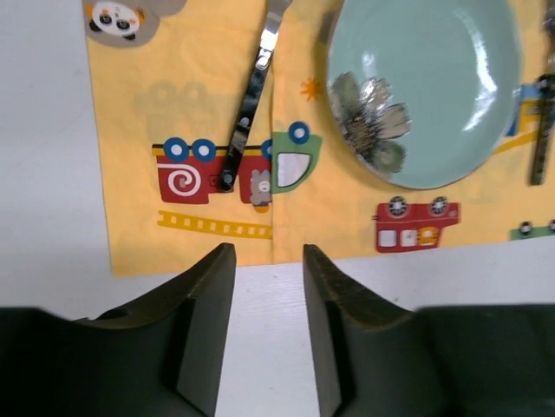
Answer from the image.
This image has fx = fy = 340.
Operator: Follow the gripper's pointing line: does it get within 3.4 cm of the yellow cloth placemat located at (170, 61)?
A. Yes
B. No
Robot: B.
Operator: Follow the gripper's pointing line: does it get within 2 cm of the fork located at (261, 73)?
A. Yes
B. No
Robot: A.
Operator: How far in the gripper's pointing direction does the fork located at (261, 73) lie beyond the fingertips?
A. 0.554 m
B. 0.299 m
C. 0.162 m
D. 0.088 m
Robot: C.
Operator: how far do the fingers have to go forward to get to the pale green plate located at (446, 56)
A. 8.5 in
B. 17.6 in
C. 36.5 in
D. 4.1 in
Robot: A.
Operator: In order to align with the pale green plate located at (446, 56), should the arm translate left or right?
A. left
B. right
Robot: B.
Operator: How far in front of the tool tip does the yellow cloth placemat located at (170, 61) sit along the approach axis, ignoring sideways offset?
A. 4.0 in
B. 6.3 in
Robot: B.
